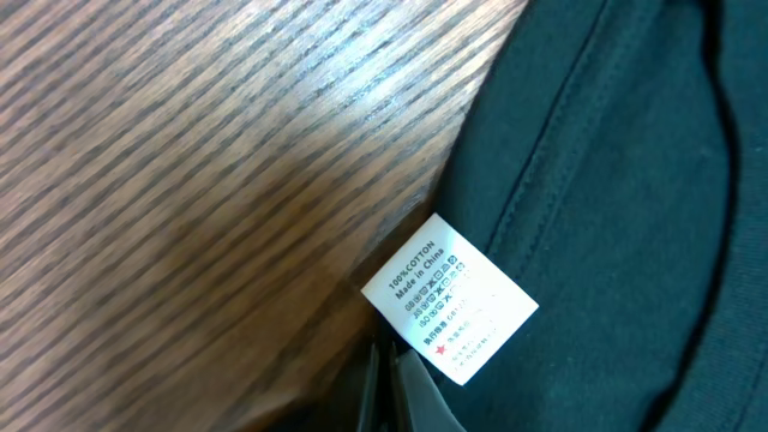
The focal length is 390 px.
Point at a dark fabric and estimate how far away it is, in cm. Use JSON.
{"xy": [604, 191], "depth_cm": 9.6}
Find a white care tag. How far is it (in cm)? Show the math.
Pixel: (451, 304)
Endpoints: (397, 252), (498, 348)
Size in the image = √((498 − 397)² + (348 − 252)²) = 139 px
True size ≈ 3.4 cm
Depth = focal length × true size / size in the image = 390 × 3.4 / 139 = 9.5 cm
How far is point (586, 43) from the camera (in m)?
0.09
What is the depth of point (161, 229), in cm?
9.0
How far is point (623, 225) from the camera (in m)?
0.10
